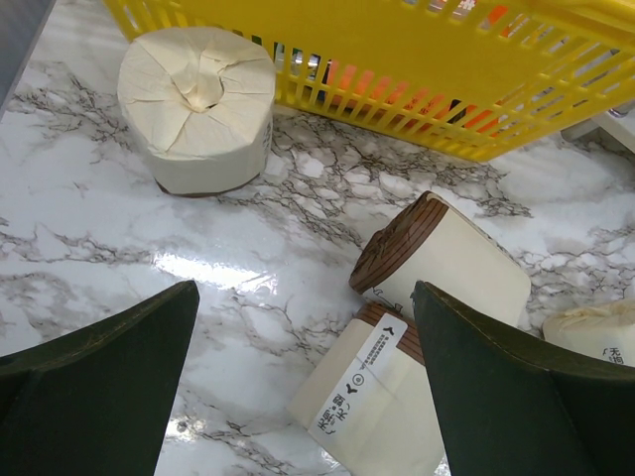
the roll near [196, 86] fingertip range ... 8 inches.
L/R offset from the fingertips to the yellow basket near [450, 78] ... Right 4 inches.
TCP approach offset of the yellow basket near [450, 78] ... 8 inches.
